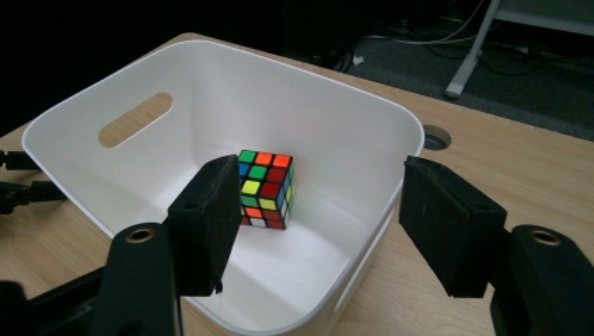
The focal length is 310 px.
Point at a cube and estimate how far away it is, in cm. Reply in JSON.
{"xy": [266, 171], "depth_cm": 29.5}
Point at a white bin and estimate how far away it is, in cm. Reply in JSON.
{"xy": [254, 104], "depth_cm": 31.8}
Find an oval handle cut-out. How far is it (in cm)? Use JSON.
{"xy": [153, 108], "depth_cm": 47.5}
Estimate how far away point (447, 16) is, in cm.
184.9
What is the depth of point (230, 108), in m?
0.34
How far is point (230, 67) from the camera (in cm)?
30.4
